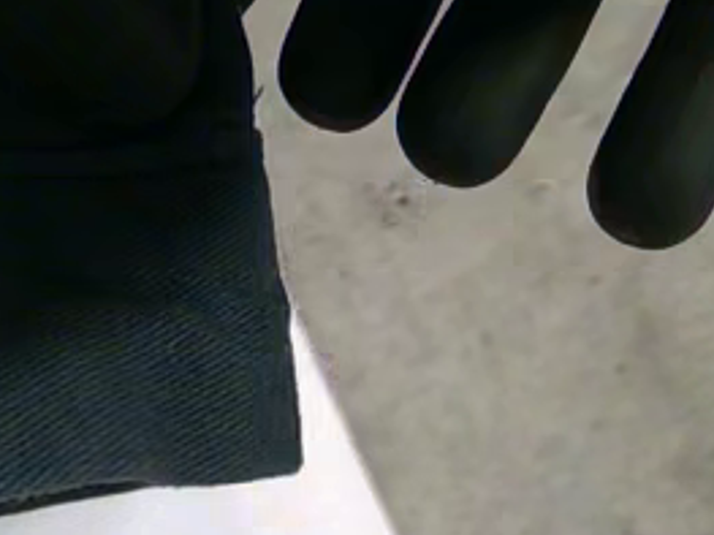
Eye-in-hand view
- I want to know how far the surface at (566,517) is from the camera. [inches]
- 21.1in.
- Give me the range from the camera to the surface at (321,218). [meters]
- 0.563m.
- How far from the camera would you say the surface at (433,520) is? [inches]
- 21.8in.
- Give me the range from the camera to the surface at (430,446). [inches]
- 21.8in.
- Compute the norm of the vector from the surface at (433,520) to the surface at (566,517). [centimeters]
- 6.7cm.
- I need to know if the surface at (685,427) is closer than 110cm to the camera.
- Yes.
